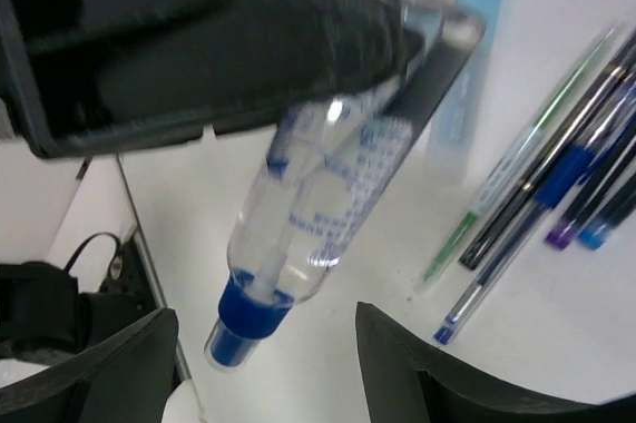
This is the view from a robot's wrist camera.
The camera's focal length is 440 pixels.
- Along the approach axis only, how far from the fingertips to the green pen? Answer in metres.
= 0.095
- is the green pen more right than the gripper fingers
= yes
